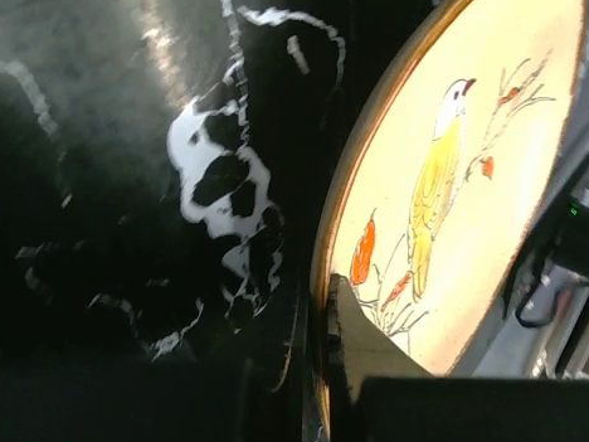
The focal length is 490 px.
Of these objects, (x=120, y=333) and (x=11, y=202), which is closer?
(x=11, y=202)

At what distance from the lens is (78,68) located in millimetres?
83

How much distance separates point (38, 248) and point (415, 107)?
0.11m

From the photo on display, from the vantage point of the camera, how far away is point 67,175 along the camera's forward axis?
0.291ft

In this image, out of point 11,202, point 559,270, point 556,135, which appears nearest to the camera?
point 11,202

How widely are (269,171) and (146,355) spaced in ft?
0.18

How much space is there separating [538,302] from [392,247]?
41.7cm

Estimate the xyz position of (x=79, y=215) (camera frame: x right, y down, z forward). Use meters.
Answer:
(-0.040, -0.001, 0.094)

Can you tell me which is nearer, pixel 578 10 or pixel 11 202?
pixel 11 202

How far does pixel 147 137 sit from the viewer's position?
0.10 meters

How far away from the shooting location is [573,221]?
1.404ft

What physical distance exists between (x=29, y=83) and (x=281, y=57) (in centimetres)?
5.6

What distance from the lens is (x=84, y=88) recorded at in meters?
0.09

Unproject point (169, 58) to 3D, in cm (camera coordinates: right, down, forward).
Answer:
(-2.4, -3.1, 9.4)

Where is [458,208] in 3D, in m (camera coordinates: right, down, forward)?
(0.073, -0.006, 0.213)

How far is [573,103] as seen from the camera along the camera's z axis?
36.0 centimetres

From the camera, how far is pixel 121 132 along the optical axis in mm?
93

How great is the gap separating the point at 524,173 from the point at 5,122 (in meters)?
0.24

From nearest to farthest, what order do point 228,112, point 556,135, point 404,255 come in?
point 228,112
point 404,255
point 556,135

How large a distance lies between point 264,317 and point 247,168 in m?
0.04

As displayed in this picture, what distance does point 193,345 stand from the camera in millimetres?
132

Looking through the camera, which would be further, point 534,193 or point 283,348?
point 534,193

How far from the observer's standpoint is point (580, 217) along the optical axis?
0.43 meters
